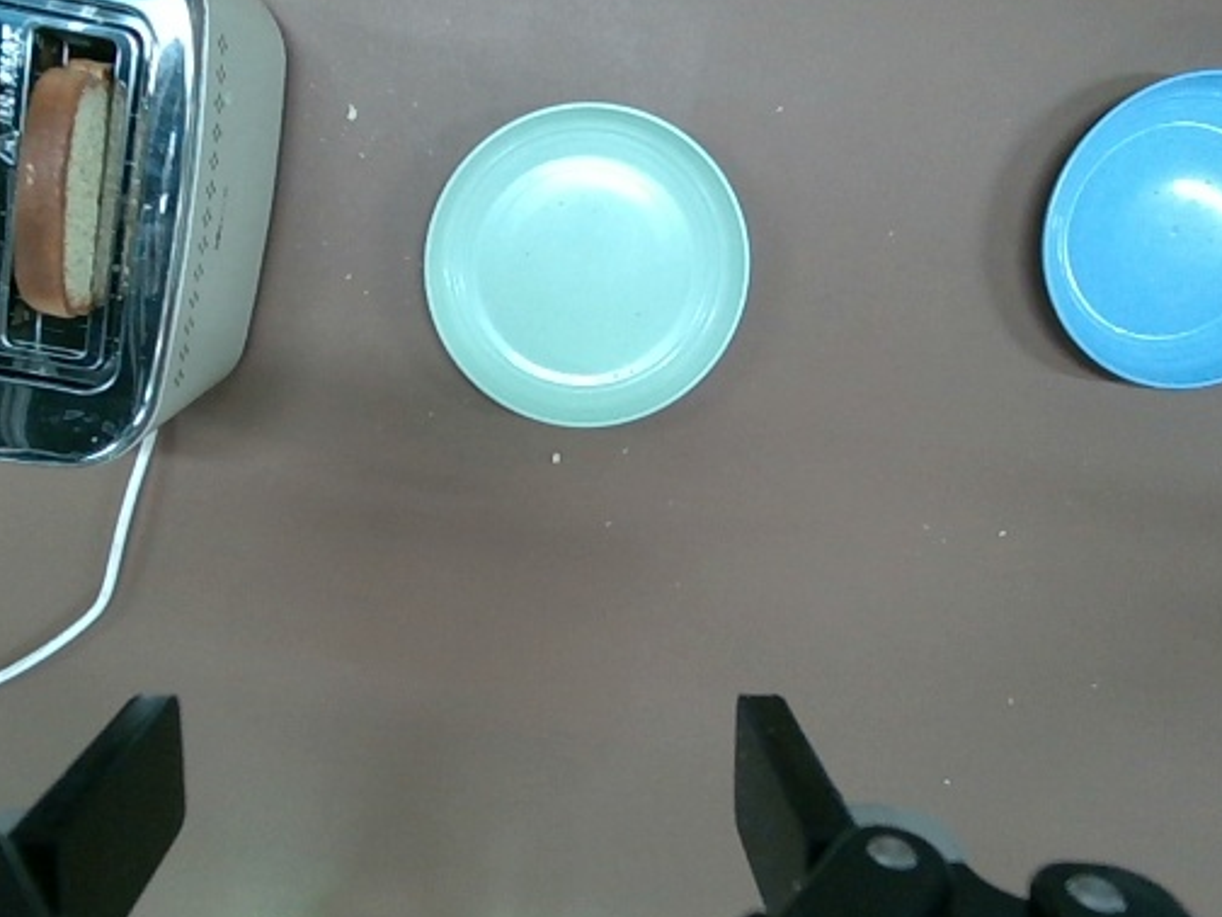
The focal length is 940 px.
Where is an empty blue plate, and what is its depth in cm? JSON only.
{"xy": [1177, 231], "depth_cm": 60.0}
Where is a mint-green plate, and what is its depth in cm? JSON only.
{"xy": [590, 268], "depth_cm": 59.2}
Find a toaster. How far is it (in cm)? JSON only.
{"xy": [224, 231], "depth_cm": 47.9}
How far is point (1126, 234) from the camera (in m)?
0.599
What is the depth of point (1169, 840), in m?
0.695
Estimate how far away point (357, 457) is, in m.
0.617
